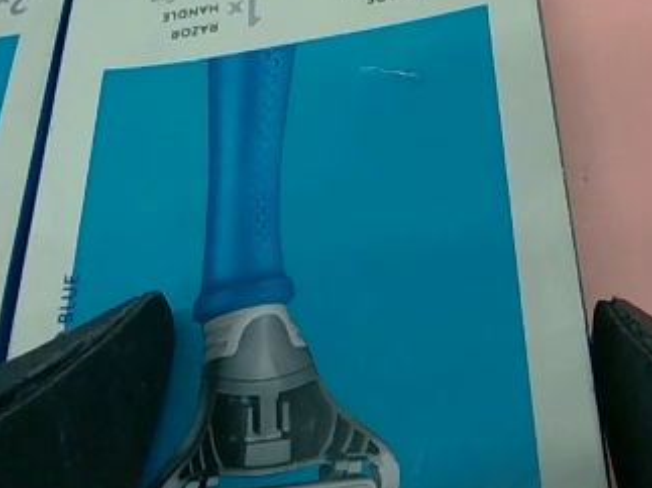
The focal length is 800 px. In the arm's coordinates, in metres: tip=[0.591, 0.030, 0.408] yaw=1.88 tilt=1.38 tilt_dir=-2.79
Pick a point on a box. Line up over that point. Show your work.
Box: pixel (305, 142)
Going straight down, the gripper lands at: (385, 311)
Error right in the picture ≈ -0.016 m
Error up in the picture ≈ 0.035 m
Picture right, in the arm's axes = (cos(yaw), sin(yaw)) = (cos(1.88), sin(1.88)) = (-0.304, 0.953)
Picture up, in the arm's axes = (-sin(yaw), cos(yaw)) = (-0.953, -0.304)
Move = error right * picture right + error up * picture up = -0.016 * (-0.304, 0.953) + 0.035 * (-0.953, -0.304) = (-0.028, -0.026) m
Target = tip + move = (0.591, 0.030) + (-0.028, -0.026) = (0.563, 0.004) m
Length of the move = sqrt((-0.028)^2 + (-0.026)^2) = 0.038 m
Lined up before the move (within 0.02 m)? 0.038 >= 0.02, so no
